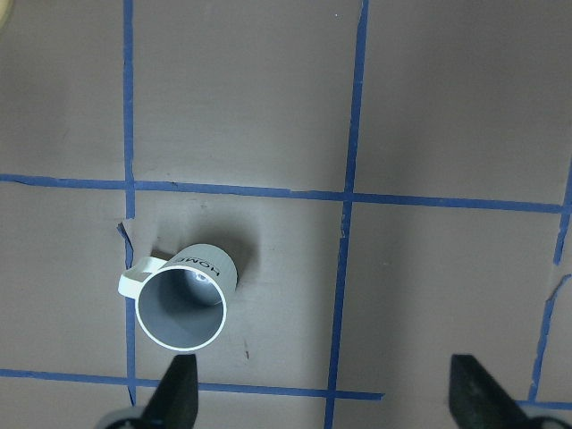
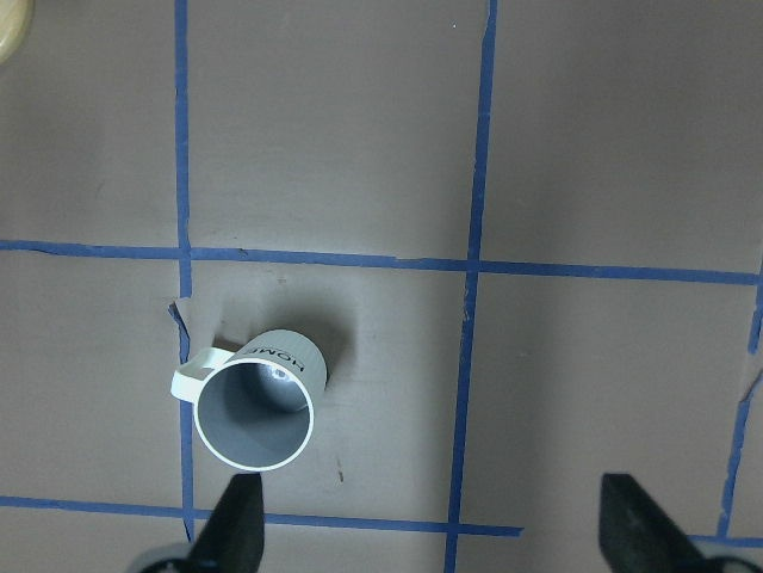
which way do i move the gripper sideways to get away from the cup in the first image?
Right.
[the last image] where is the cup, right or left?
Left.
